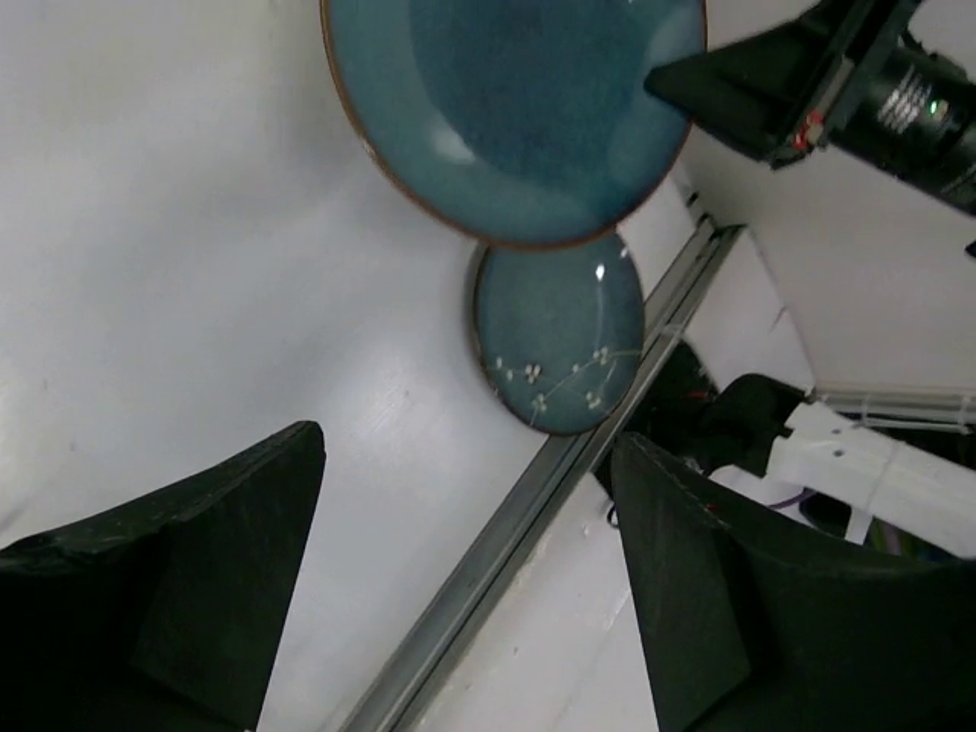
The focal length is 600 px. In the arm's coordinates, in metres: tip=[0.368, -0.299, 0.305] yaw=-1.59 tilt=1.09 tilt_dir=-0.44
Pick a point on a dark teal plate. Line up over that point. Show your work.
Dark teal plate: pixel (507, 113)
Going straight down, the gripper lands at: (198, 415)
Gap right in the picture ~ 0.102 m
Gap up in the picture ~ 0.157 m
Picture right, in the arm's axes = (cos(yaw), sin(yaw)) = (cos(-1.59), sin(-1.59)) = (-0.019, -1.000)
Picture up, in the arm's axes = (-sin(yaw), cos(yaw)) = (1.000, -0.019)
Move = gap right * picture right + gap up * picture up = 0.102 * (-0.019, -1.000) + 0.157 * (1.000, -0.019) = (0.155, -0.105) m
Target = tip + move = (0.368, -0.299) + (0.155, -0.105) = (0.523, -0.404) m
Length of the move = sqrt(0.155**2 + (-0.105)**2) = 0.187 m
Lined up already (within 0.02 m)? 0.187 >= 0.02, so no
